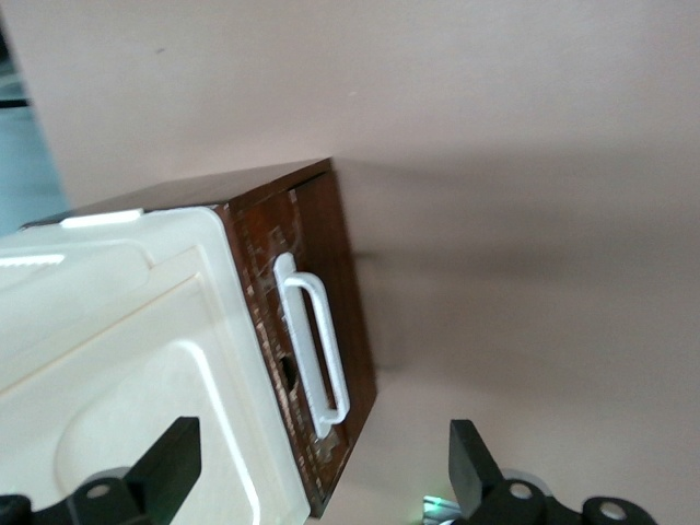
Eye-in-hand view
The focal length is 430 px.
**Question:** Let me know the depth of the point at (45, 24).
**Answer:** 56.6cm

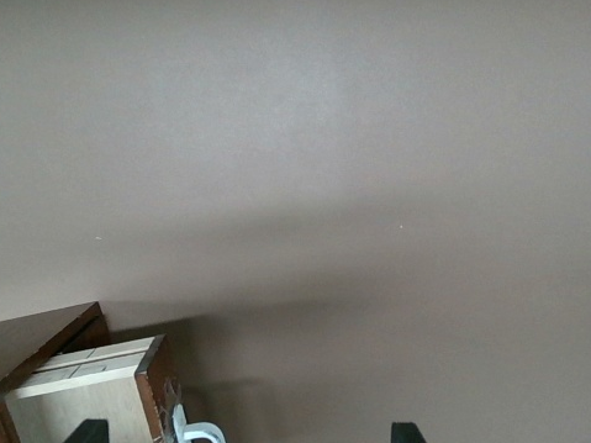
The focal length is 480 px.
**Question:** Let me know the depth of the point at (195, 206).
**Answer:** 51.4cm

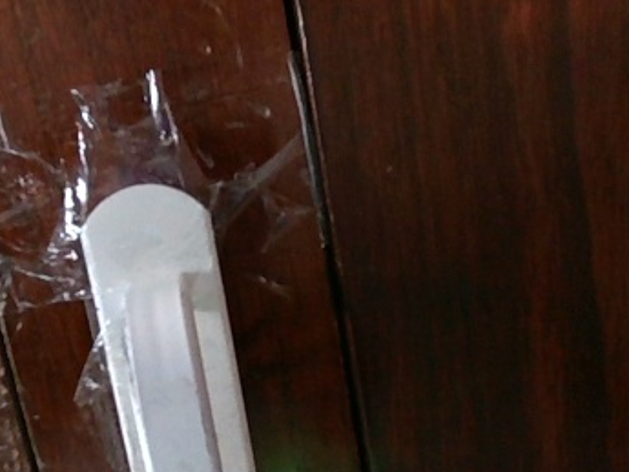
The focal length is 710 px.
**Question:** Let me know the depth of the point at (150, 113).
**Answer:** 16.2cm

